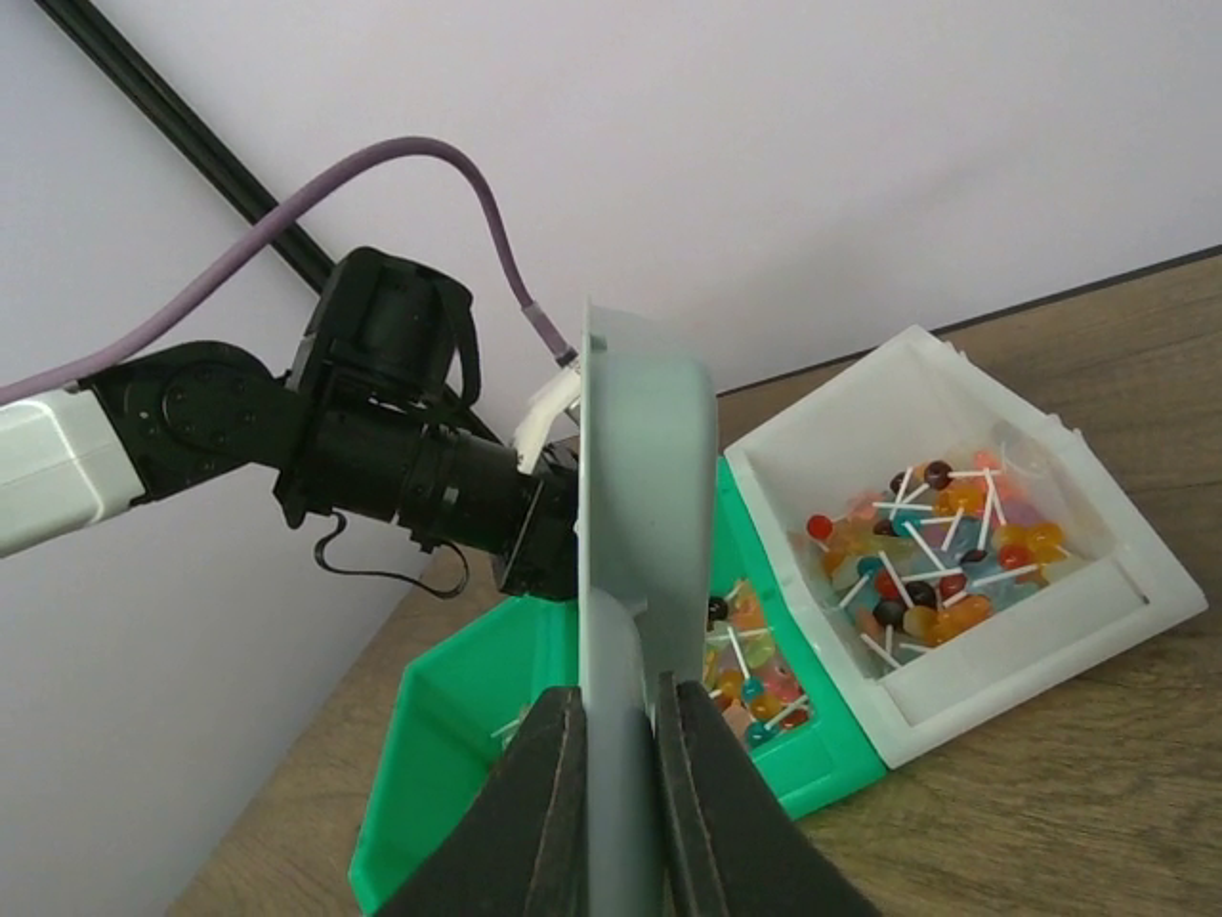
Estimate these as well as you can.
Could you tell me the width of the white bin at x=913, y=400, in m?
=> 0.123 metres
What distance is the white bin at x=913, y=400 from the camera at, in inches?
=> 15.3 inches
